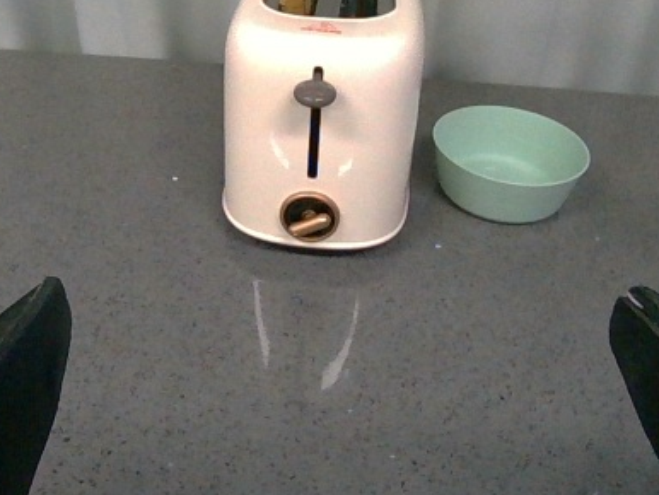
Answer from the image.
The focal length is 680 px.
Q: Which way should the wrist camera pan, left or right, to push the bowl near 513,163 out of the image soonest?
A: Left
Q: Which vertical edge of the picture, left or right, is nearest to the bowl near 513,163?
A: Right
